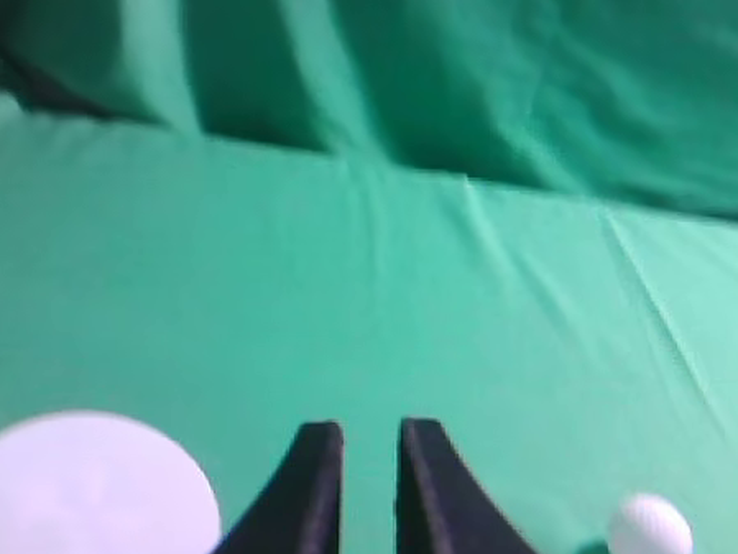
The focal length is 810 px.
Behind the surface at <229, 198>, at a greater camera distance, sits the surface at <428, 178>, by 98 millimeters.
The estimated depth of the surface at <9, 55> from the camera is 640 millimeters.
The round white plate at <74, 528> is at a depth of 350 millimeters.
The depth of the ball at <651, 535> is 386 millimeters.
The scene depth at the surface at <531, 390> is 506 millimeters.
